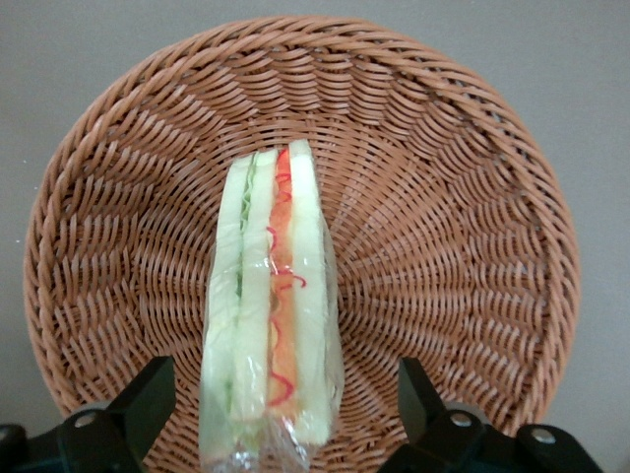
In this picture, the basket seen at (443, 197) is positioned, with respect to the sandwich seen at (271, 296), to the right.
Along the image's vertical axis, the basket seen at (443, 197) is displaced from the sandwich seen at (271, 296) in this direction: up.
the depth move for the sandwich seen at (271, 296) to reach the basket seen at (443, 197), relative to the camera, is farther
